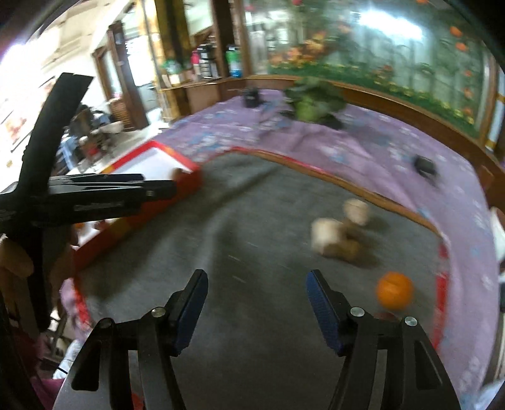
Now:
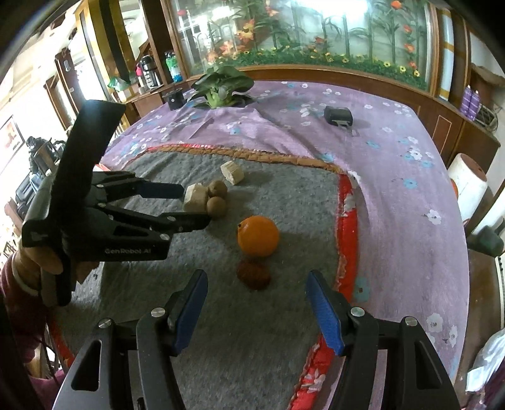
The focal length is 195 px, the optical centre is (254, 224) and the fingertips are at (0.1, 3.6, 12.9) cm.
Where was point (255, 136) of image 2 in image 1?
[363, 172]
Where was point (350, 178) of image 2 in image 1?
[444, 241]
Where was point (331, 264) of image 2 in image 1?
[429, 316]
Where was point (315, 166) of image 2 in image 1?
[423, 225]
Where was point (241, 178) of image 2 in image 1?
[367, 222]
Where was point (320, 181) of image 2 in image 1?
[426, 240]
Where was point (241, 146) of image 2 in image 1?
[355, 181]
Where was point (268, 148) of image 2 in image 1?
[378, 190]
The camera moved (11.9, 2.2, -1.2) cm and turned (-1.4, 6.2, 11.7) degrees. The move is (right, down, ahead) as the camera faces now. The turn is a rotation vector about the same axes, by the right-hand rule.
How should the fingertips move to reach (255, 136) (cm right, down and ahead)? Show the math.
Same point in image 1: (363, 172)
Lens distortion: too large to triangulate
Depth by eye ≈ 28.8 cm
Right of the camera ≈ 0.2 cm
Down from the camera ≈ -14.0 cm
Offset = (right, down, depth) - fingertips = (0.2, -14.0, 28.8) - (0.1, 3.6, 12.9) = (0.1, -17.6, 15.9) cm
Would the fingertips close on that exact spot? no
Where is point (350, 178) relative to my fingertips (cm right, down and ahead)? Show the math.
Same point in image 1: (444, 241)
Lens distortion: too large to triangulate
Depth by eye ≈ 19.9 cm
Right of the camera ≈ 11.0 cm
Down from the camera ≈ -5.3 cm
Offset = (right, down, depth) - fingertips = (11.0, -5.3, 19.9) - (0.1, 3.6, 12.9) = (10.9, -8.9, 7.0) cm
Would the fingertips close on that exact spot? no
